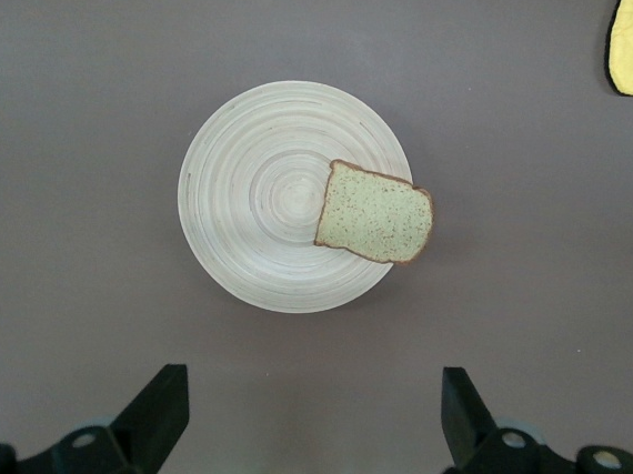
Best lateral move for the gripper to line up with the plate located at [255, 171]: left.
Which way the bread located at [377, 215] moves to reach the plate located at [255, 171], left or right in the image: left.
The vertical direction in the image that takes the gripper away from the plate located at [255, 171] is down.
